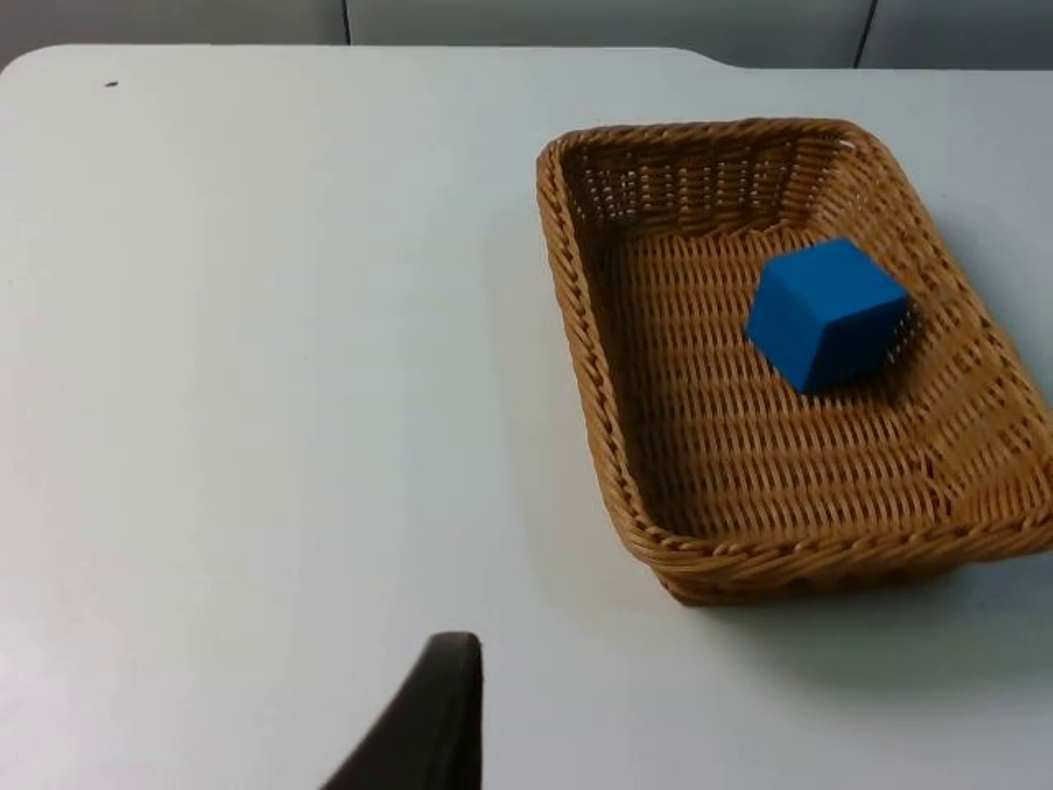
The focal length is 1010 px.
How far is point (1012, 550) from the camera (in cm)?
40.0
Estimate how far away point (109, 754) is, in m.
0.400
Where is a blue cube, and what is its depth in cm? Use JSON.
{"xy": [826, 313], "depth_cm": 48.5}
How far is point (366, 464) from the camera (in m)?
0.496
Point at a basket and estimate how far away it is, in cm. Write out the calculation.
Pixel: (576, 329)
Opposite edges: (580, 387), (982, 307)
Size in the image = √((982 − 580)² + (387 − 307)²) = 410 px
Physical size ≈ 19.8 cm
Depth = focal length × physical size ÷ size in the image = 1010 × 19.8 ÷ 410 = 48.8 cm
